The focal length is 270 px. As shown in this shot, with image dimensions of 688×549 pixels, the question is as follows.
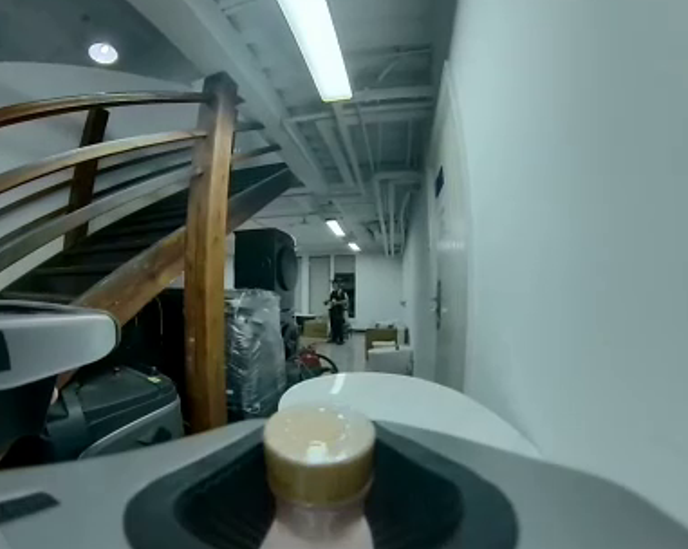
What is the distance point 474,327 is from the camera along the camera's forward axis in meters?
0.909

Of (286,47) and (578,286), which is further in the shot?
(286,47)

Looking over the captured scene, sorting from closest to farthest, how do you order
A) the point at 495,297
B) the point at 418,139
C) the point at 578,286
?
the point at 578,286
the point at 495,297
the point at 418,139

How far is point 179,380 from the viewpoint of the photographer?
4.424 feet

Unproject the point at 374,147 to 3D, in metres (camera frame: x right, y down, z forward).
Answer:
(0.273, -1.099, 2.243)

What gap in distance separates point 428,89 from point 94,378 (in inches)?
83.91

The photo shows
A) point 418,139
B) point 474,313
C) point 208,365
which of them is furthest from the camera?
point 418,139

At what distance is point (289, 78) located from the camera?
4.998 ft

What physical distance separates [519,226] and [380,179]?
212.6 cm

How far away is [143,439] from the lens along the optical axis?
0.670 meters

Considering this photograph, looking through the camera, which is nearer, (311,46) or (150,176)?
(311,46)

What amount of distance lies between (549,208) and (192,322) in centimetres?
130.0

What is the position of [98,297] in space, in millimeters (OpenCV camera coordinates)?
(-828, 70, 717)

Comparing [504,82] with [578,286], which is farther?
[504,82]

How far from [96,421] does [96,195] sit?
186.2 cm

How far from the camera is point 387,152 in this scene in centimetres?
234.4

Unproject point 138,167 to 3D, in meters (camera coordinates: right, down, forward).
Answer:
(-1.785, -0.967, 1.938)

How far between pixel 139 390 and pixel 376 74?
6.700 ft

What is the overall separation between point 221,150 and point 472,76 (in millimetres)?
1120

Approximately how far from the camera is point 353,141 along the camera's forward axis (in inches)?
83.76

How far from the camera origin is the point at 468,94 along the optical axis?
0.841 metres

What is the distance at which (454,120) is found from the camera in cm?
105.4

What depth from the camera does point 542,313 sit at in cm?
47.7
